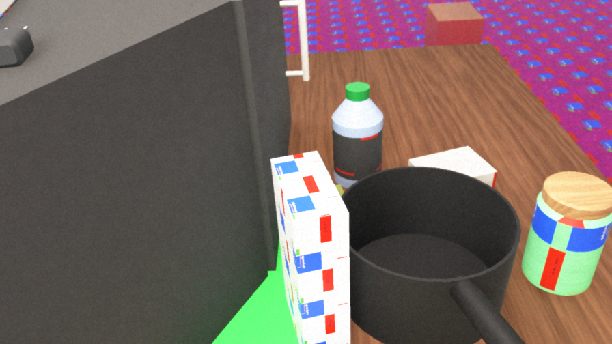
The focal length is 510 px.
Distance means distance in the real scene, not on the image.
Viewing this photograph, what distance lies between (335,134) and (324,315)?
289 millimetres

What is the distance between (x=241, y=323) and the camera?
509 millimetres

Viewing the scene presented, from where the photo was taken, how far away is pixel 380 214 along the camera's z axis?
576mm

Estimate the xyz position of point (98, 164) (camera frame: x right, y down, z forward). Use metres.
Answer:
(-0.130, -0.005, 0.320)

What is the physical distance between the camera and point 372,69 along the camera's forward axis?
101.8 cm

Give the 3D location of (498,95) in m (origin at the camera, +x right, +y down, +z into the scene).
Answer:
(0.335, -0.134, 0.892)

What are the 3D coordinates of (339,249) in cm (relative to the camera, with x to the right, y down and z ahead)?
(2.6, 5.9, 38.9)

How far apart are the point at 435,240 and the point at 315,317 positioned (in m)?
0.219

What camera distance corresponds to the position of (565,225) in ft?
1.526

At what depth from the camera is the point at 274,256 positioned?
0.551m

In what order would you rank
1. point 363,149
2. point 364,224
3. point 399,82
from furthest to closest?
1. point 399,82
2. point 363,149
3. point 364,224

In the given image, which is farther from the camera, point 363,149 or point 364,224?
point 363,149

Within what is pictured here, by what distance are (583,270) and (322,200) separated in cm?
28.3

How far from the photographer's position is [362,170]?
667 mm

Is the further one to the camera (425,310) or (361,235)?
(361,235)

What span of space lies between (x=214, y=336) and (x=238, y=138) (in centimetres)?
19.4

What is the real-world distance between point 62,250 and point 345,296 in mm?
216

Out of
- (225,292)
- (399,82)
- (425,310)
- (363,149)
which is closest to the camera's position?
(425,310)

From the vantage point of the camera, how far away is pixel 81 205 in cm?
31.7

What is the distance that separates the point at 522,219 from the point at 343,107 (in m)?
0.255

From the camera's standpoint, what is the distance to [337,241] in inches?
15.14

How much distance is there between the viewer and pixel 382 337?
47.6 cm

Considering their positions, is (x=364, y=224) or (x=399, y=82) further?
(x=399, y=82)
